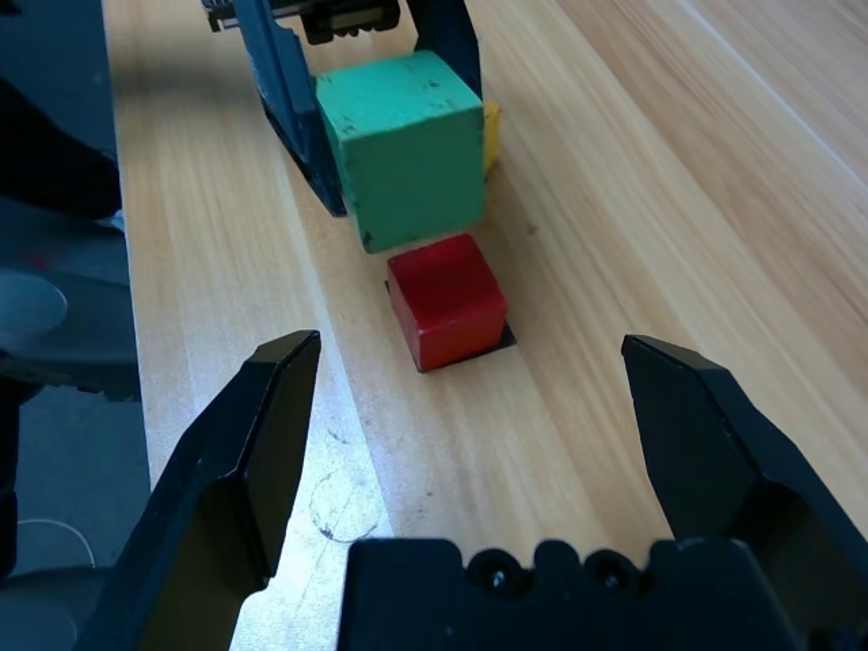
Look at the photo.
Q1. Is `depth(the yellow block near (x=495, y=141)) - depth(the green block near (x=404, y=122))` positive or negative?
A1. Positive.

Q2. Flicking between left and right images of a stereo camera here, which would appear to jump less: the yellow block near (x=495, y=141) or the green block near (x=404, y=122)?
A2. The yellow block.

